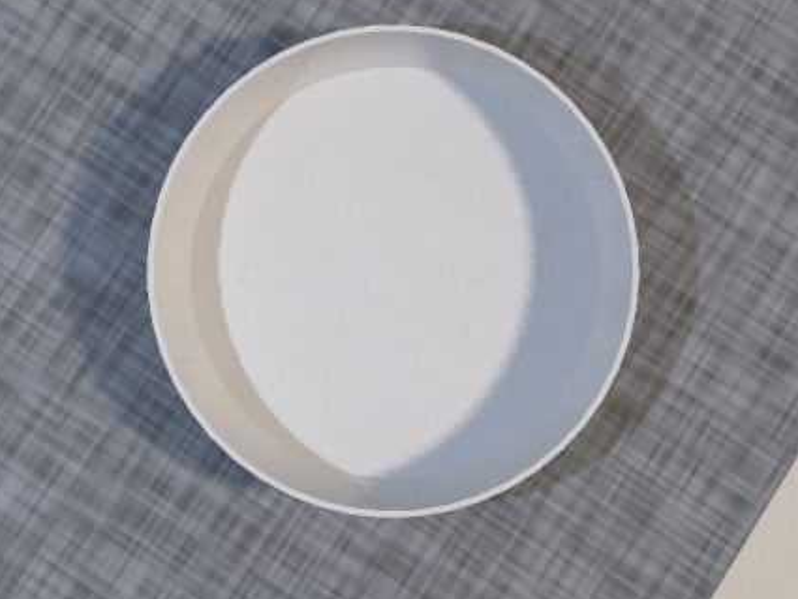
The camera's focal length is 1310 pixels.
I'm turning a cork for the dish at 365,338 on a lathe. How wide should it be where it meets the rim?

14 cm.

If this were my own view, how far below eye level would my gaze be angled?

89 deg.

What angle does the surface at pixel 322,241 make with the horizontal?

0 deg.

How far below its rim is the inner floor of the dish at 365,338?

3 cm.

